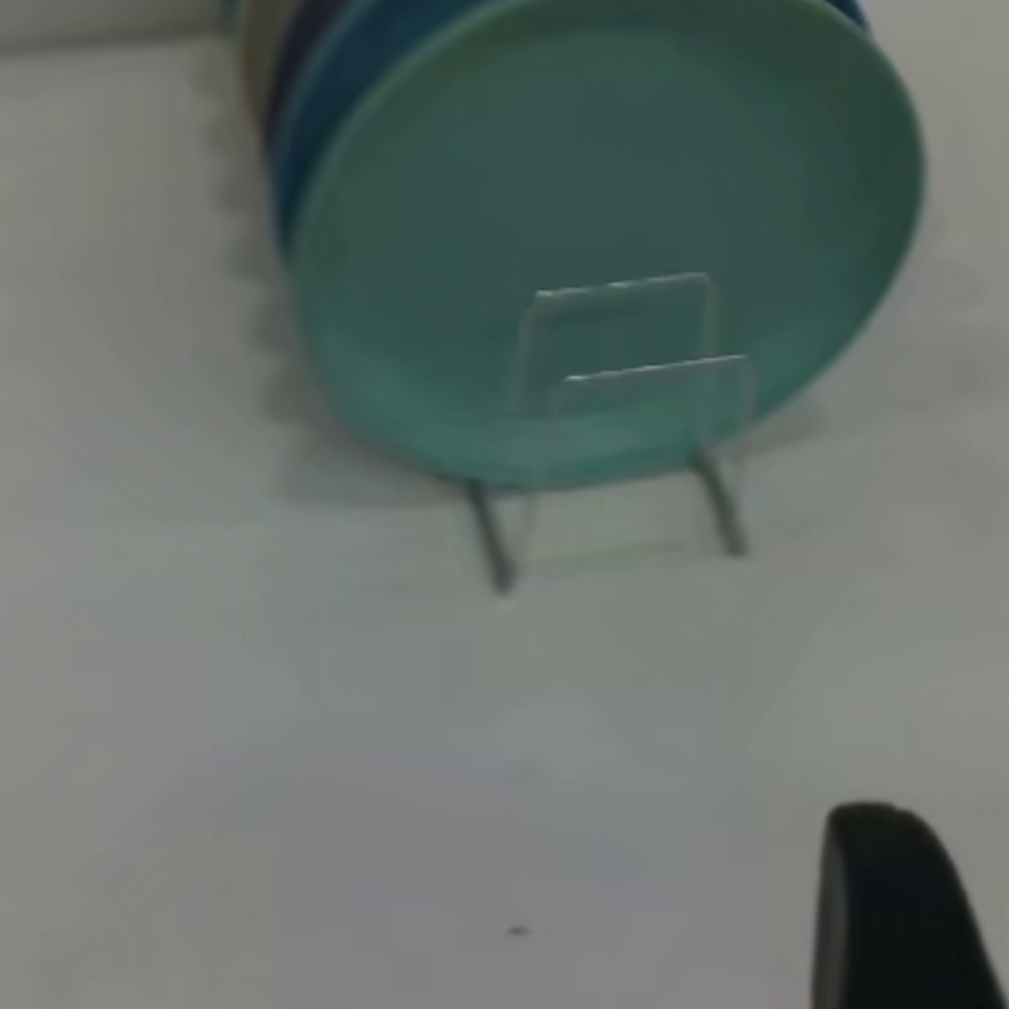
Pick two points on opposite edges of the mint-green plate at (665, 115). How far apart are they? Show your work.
Actual size ≈ 19.5 cm
Opposite edges: (330, 391), (880, 53)
Apparent size = √((880 − 330)² + (391 − 53)²) = 646 px
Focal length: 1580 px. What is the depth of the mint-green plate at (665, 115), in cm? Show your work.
Depth = focal length × actual size / apparent size = 1580 × 19.5 / 646 = 47.7 cm
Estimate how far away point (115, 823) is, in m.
0.485
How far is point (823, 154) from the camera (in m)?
0.487
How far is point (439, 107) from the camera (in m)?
0.446
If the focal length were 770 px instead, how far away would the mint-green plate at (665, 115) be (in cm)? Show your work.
Depth = focal length × actual size / apparent size = 770 × 19.5 / 646 = 23.2 cm
